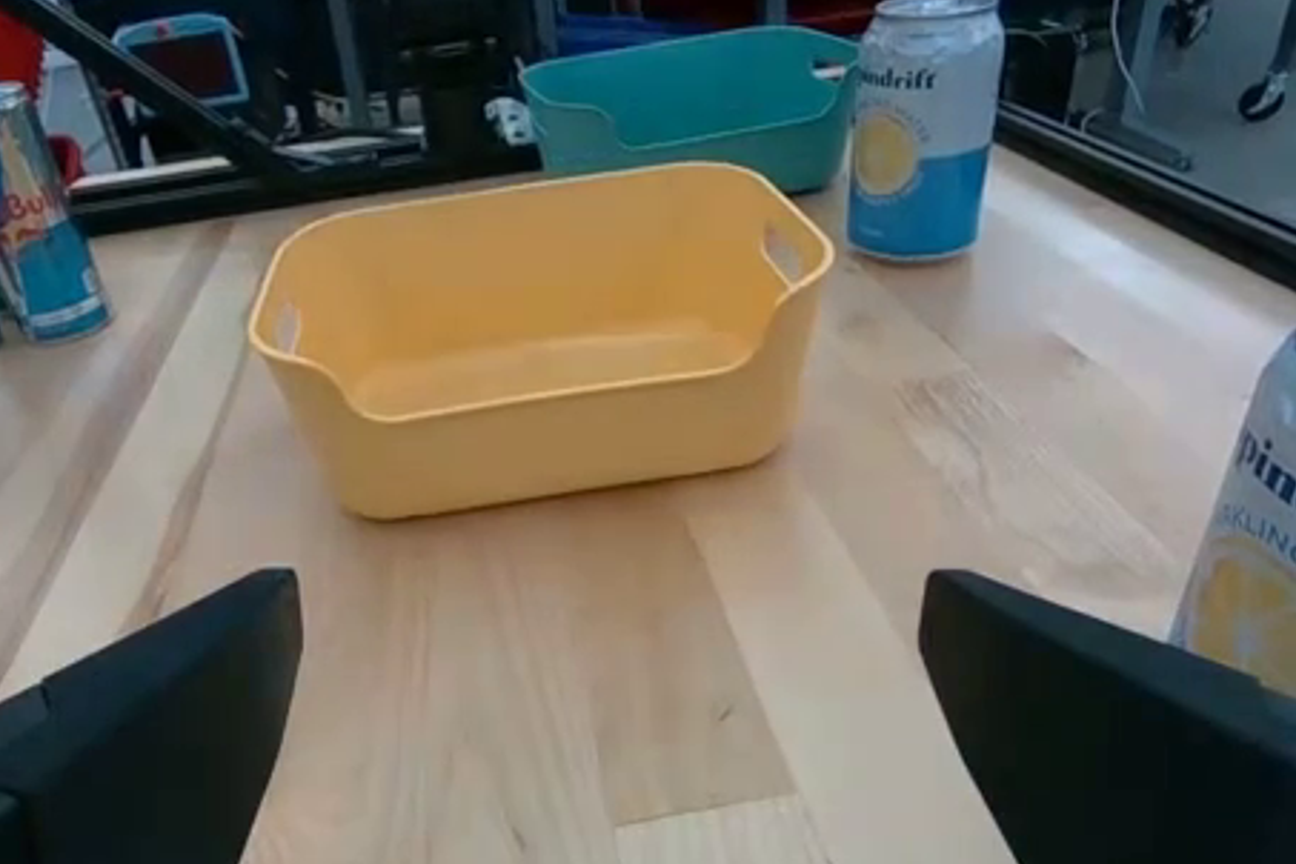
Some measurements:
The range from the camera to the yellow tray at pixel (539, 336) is 17.2 inches.
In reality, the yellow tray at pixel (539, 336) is 7.0 inches wide.
